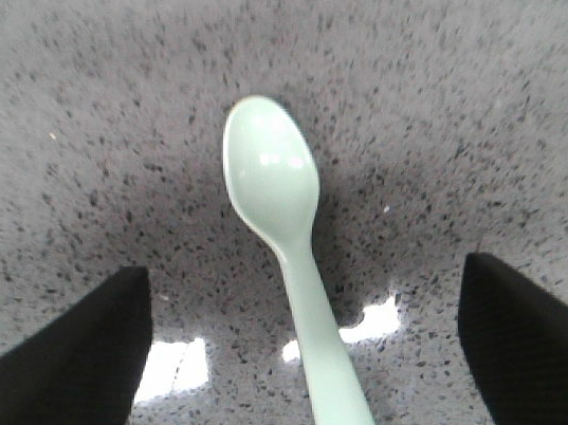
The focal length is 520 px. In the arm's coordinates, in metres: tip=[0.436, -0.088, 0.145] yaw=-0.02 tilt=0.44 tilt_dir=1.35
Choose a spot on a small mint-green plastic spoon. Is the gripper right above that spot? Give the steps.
Small mint-green plastic spoon: at (274, 169)
Where the gripper would land: (277, 255)
Gap right in the image: about -0.002 m
Gap up in the image: about 0.033 m
Image right, in the arm's axes = (cos(yaw), sin(yaw)) = (cos(-0.02), sin(-0.02)) = (1.000, -0.020)
Image up, in the arm's axes = (-sin(yaw), cos(yaw)) = (0.020, 1.000)
Move = gap right * image right + gap up * image up = -0.002 * (1.000, -0.020) + 0.033 * (0.020, 1.000) = (-0.001, 0.033) m
New position = tip + move = (0.436, -0.088) + (-0.001, 0.033) = (0.435, -0.055) m
Length of the move = sqrt((-0.001)^2 + 0.033^2) = 0.033 m
Lined up (within 0.02 m)? 0.033 >= 0.02, so no
